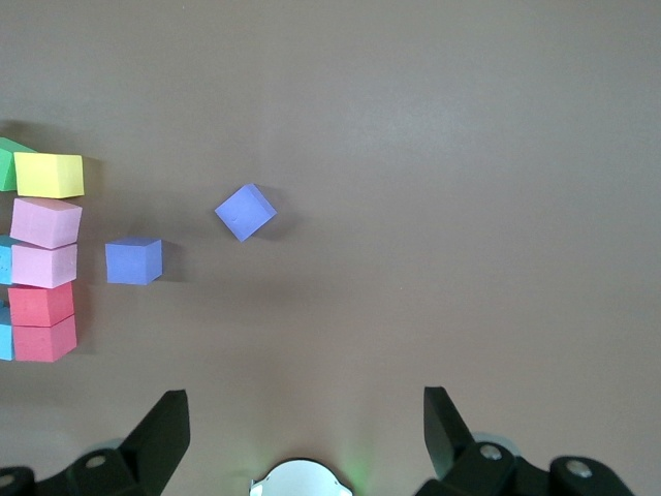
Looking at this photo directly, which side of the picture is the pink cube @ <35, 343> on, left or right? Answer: left
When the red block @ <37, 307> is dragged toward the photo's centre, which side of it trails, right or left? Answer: left
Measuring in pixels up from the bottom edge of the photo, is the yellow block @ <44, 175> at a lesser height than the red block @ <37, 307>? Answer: no
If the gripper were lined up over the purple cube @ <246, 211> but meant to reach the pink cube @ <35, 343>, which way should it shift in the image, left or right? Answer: left
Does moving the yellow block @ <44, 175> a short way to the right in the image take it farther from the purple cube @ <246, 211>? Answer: no
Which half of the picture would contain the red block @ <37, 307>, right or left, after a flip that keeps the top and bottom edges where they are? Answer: right
